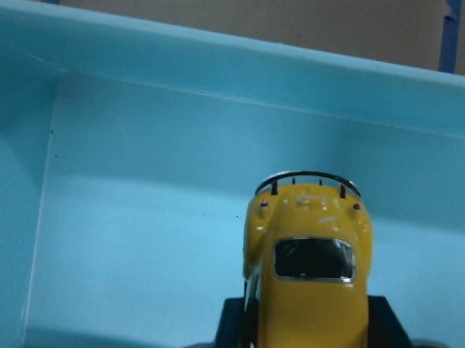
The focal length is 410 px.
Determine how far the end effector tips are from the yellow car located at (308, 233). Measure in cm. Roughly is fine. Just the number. 4
